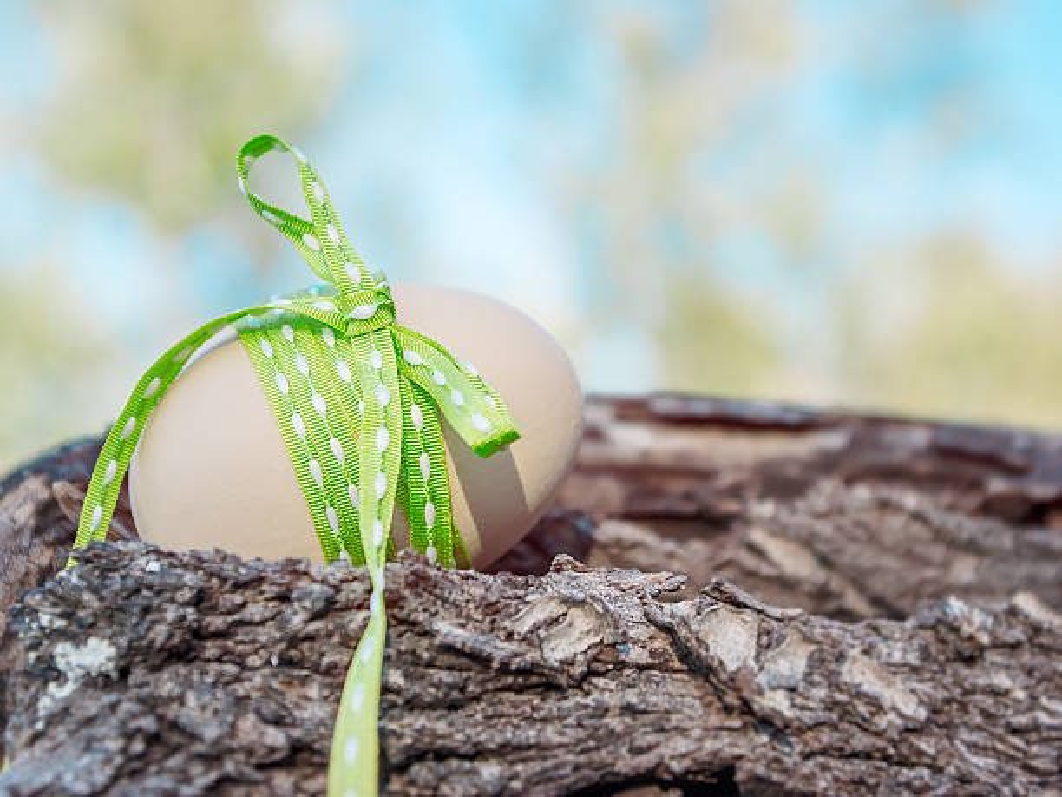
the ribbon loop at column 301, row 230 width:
0.007 m
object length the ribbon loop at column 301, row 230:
0.023 m
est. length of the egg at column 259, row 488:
0.057 m
